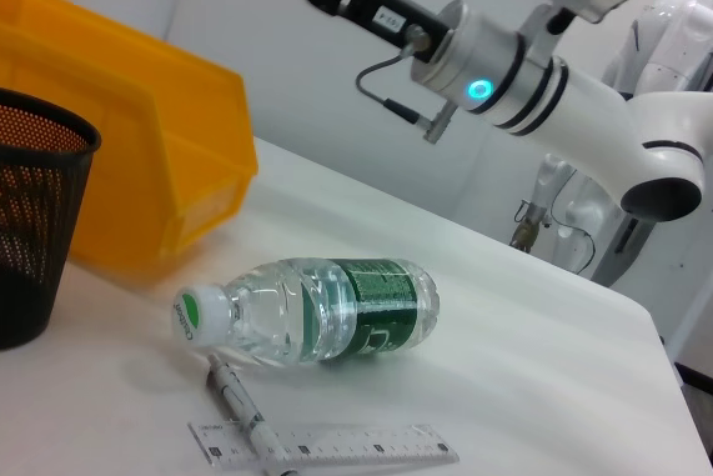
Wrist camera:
(1) To grasp the bottle seen at 295,311, what opening width is needed in meters? Roughly is fine. Reply in plain English.
Solution: Edge to edge, the bottle seen at 295,311 spans 0.06 m.
(2) Range to the green label seen at 383,286 in meters? Roughly is fine. Reply in plain English.
Solution: The image puts the green label seen at 383,286 at a depth of 0.46 m.
(3) how far away is the white ruler seen at 311,444 from the camera in this shot
Give it in meters. Roughly is fine. Reply in plain English.
Solution: In this image, the depth of the white ruler seen at 311,444 is roughly 0.37 m.
(4) how far is the white ruler seen at 311,444 from the bottle seen at 295,311 in real life
Give it in meters. Roughly is fine. Reply in plain English.
Solution: The distance of the bottle seen at 295,311 from the white ruler seen at 311,444 is about 0.08 m.
(5) Depth estimate for the bottle seen at 295,311, please. Give it in meters. Roughly is fine. Reply in plain English.
Solution: The depth of the bottle seen at 295,311 is 0.42 m.
